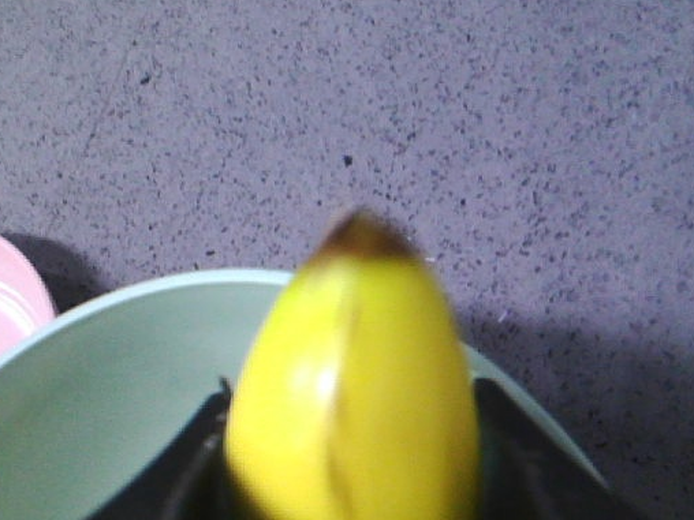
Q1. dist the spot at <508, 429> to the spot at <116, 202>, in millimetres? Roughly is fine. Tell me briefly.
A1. Around 262 mm, point to point.

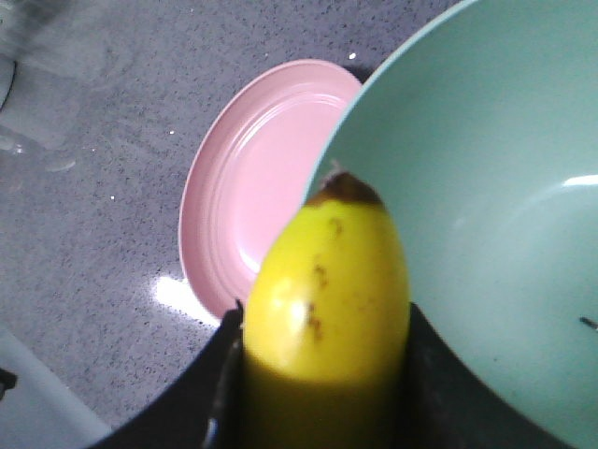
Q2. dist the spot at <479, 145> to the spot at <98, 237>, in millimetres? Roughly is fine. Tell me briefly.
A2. Around 451 mm, point to point.

